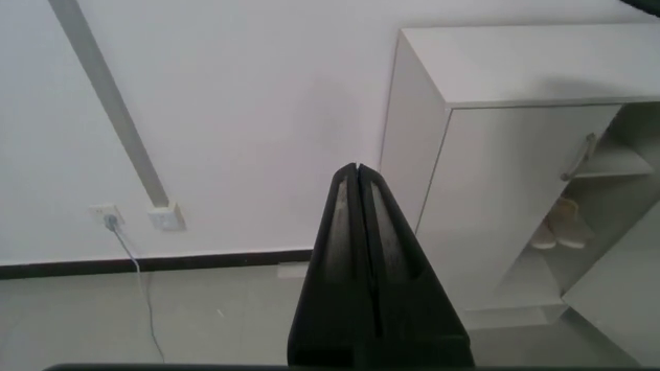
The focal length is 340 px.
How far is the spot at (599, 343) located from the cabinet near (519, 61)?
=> It's about 1.094 meters.
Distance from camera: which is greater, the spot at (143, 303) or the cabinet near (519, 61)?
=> The spot at (143, 303), by depth.
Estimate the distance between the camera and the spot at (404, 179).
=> 0.758 meters or so.
